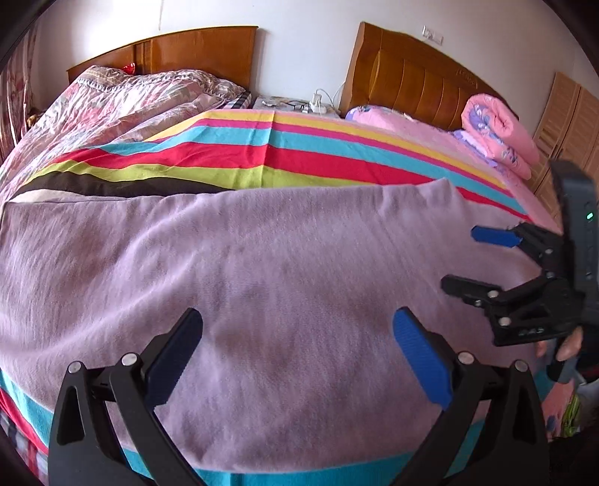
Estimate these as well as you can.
What is the true 3D distance from the spot at (140, 193) to the spot at (334, 278)?
approx 20.1 centimetres

Can you tell me whether the spot at (257, 154) or the spot at (490, 181) is closer to the camera?
I'd say the spot at (257, 154).

Guess how far the spot at (293, 52) is from the lens.
Looks like 105.6 centimetres.

the depth at the spot at (221, 423)?
Depth: 8.1 centimetres.

Which is farther away in this picture, the spot at (140, 193) or the spot at (334, 278)?
The spot at (140, 193), it's more distant.

